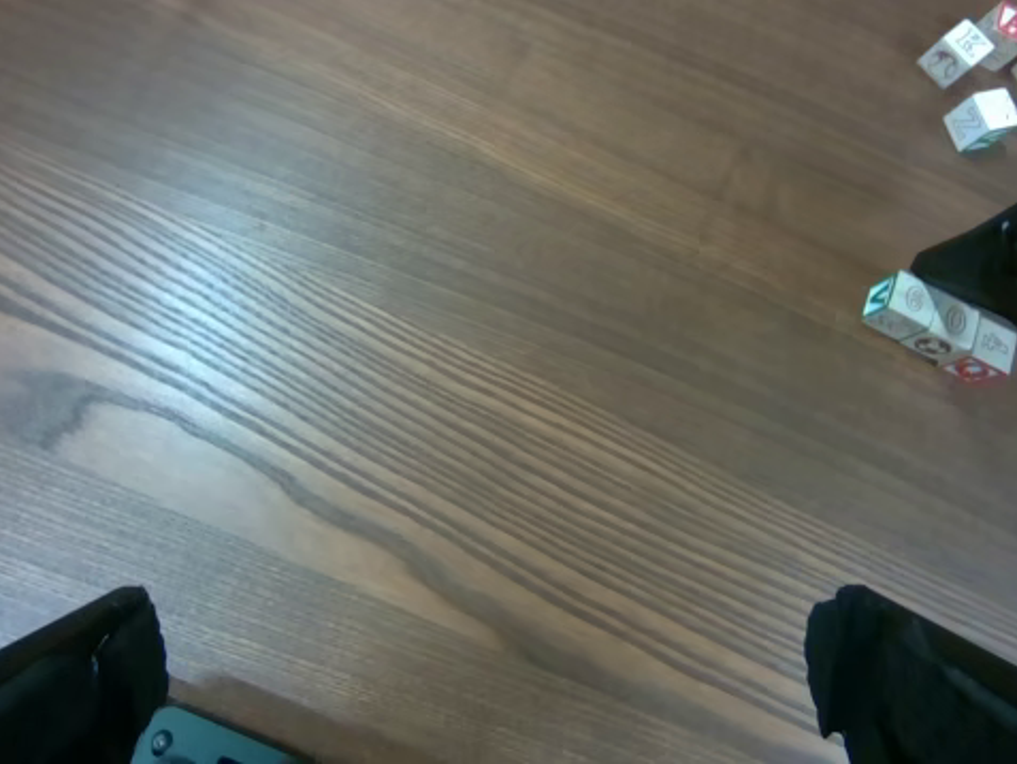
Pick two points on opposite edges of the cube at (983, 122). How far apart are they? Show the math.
Actual span ≈ 3.7 cm
Edge pixels: (970, 96), (993, 142)
Apparent span = √((993 - 970)² + (142 - 96)²) = 51 px
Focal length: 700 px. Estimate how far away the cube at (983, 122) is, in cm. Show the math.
Depth = focal length × actual span / apparent span = 700 × 3.7 / 51 = 50.8 cm
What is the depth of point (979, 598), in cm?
42.8
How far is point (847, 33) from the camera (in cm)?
52.6
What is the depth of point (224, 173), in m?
0.423
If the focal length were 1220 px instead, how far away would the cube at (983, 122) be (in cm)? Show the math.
Depth = focal length × actual span / apparent span = 1220 × 3.7 / 51 = 88.5 cm
